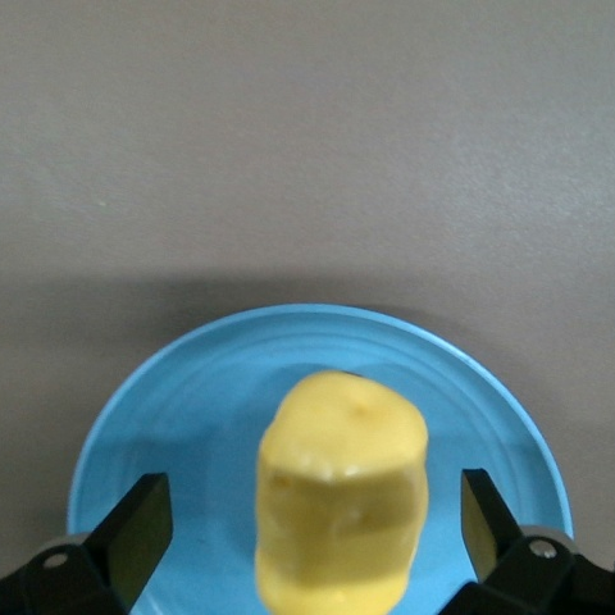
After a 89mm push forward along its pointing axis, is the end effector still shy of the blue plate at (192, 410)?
No.
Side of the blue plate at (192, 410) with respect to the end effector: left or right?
left
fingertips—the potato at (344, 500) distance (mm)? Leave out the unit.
14
